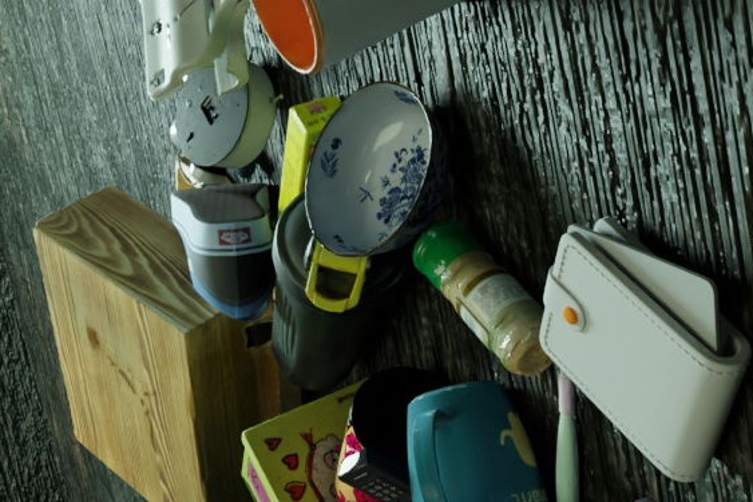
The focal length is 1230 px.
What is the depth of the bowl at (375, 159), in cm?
78.1
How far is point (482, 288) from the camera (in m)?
0.717
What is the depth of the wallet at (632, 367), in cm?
60.8
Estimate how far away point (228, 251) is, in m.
0.971
